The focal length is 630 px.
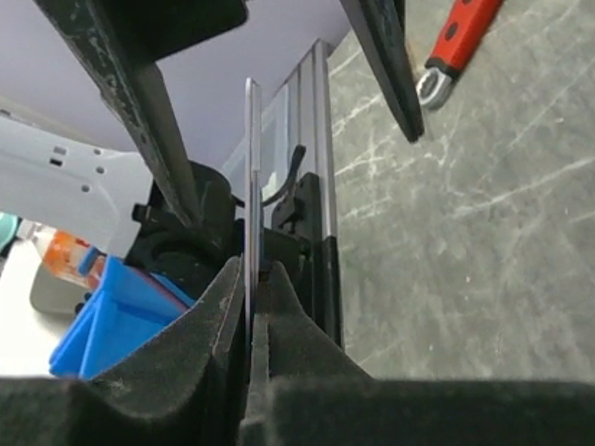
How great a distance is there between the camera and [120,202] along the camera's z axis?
1.407 ft

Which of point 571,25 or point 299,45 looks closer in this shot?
point 571,25

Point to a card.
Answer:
[250, 160]

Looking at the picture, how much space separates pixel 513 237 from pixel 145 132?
231 millimetres

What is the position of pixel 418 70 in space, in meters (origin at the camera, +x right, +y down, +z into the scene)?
(0.093, -0.119, 0.485)

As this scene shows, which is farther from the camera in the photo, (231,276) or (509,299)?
(509,299)

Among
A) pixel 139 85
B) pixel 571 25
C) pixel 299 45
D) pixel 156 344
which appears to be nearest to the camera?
pixel 156 344

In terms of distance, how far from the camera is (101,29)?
16.4cm

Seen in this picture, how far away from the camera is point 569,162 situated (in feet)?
1.052

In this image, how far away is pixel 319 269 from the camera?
0.499 metres

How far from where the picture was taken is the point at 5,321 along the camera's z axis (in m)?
2.690

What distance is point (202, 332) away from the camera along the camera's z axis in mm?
97

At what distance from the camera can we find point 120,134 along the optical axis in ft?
2.557

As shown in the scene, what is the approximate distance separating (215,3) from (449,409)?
0.638 feet

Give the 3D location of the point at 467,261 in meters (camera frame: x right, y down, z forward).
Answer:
(0.096, 0.022, 0.362)

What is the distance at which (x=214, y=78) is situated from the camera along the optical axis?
2.401ft

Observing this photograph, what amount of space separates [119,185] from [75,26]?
28.0 centimetres

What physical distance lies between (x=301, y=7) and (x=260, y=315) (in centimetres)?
60.9
